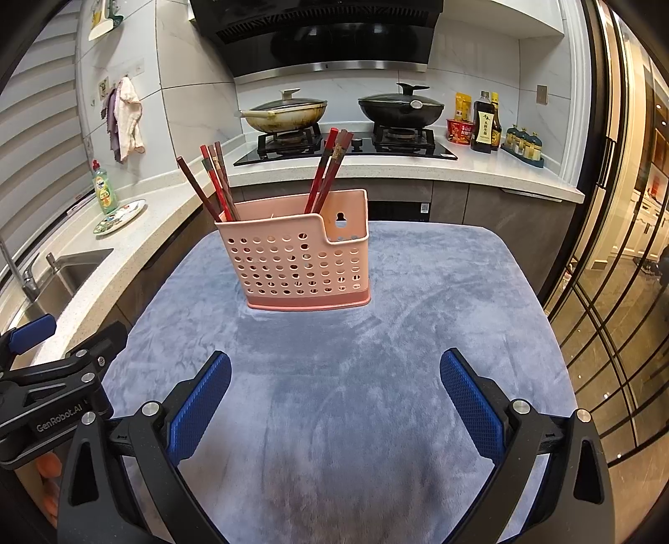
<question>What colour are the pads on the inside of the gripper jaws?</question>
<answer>The jaw pads are blue.</answer>
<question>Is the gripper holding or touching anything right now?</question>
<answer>No, jaws are open and empty</answer>
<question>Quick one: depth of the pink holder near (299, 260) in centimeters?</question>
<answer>about 30.9 centimetres</answer>
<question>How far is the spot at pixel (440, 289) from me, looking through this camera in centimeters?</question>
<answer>about 36.8 centimetres</answer>
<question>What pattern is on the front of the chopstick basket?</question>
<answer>Rows of small holes</answer>
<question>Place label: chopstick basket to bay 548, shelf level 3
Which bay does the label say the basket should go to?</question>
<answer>It should go to bay 548.</answer>
